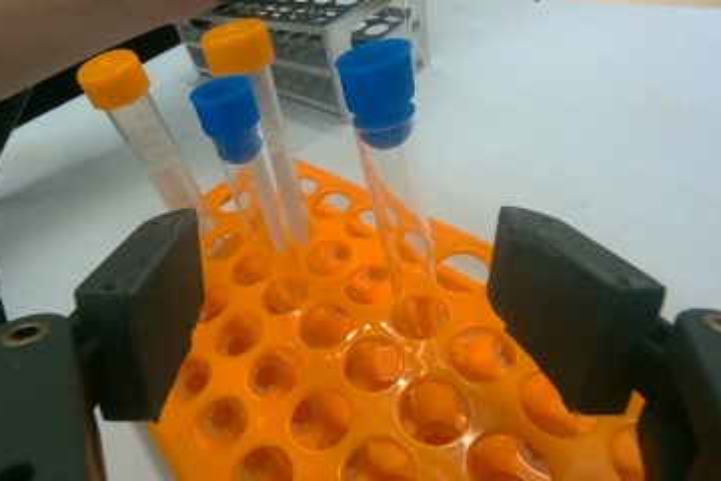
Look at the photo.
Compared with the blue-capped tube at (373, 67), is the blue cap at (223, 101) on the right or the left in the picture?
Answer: left
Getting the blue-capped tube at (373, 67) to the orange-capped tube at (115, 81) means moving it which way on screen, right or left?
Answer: left
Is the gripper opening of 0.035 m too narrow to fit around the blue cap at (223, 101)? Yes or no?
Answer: No.
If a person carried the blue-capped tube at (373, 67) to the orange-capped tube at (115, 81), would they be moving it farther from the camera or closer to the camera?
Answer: farther
